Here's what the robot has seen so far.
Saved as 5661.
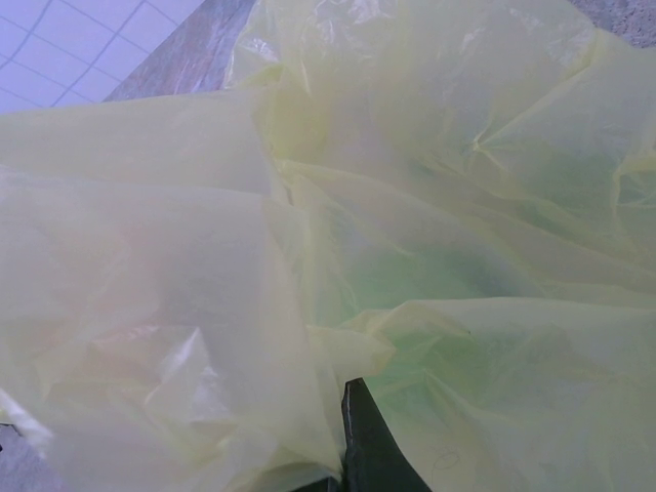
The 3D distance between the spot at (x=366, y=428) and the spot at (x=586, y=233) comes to 6in.
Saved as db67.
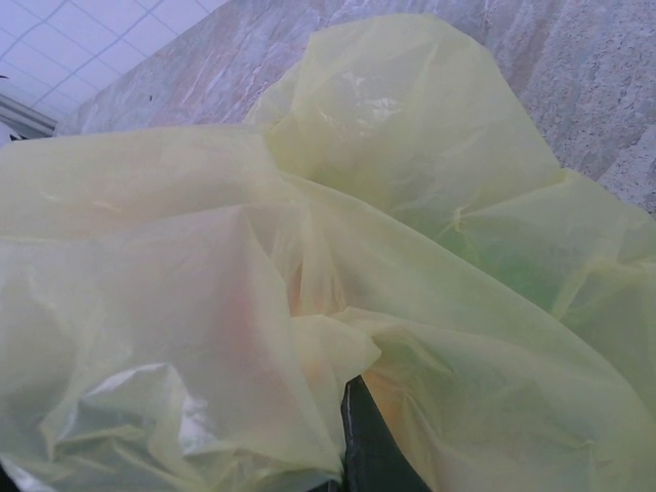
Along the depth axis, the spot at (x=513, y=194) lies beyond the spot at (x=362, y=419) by 4in.
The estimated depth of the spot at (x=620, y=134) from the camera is 7in.
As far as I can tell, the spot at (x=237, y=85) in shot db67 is 16in from the camera.
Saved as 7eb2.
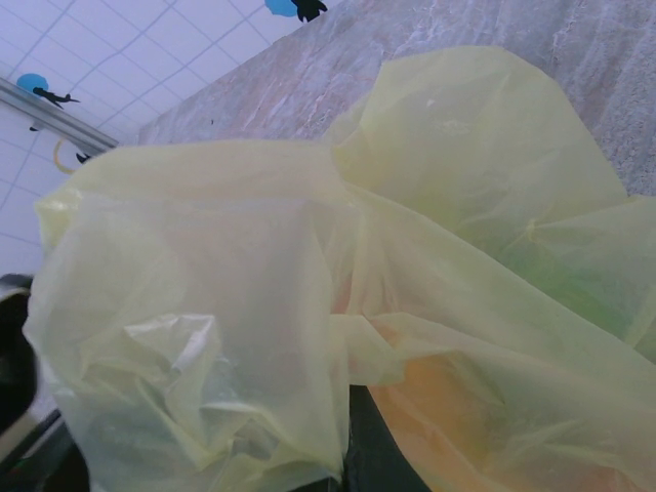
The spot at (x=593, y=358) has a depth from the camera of 6in.
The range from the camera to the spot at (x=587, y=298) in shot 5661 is 6in.
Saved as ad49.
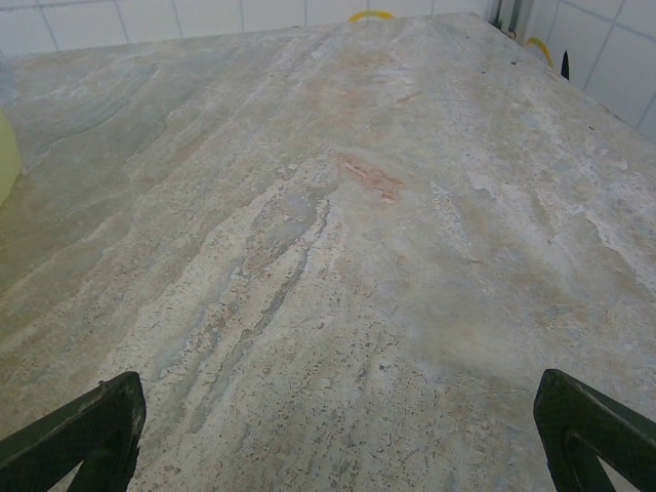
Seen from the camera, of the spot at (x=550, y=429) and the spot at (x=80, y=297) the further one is the spot at (x=80, y=297).
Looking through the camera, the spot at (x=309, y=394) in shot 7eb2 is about 3in away.
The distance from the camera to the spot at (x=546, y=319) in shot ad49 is 6in.
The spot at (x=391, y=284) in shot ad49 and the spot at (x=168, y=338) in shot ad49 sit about 4in from each other.
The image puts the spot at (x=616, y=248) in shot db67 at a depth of 6in.
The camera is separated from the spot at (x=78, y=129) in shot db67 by 26in.
